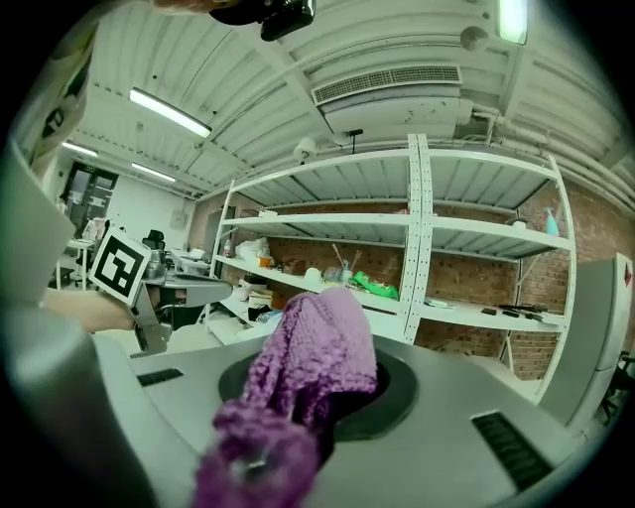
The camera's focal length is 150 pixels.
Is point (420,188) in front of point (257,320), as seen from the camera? yep
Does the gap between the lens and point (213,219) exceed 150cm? yep
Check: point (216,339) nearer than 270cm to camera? yep
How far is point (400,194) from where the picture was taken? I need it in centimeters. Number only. 121
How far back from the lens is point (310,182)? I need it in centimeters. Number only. 129
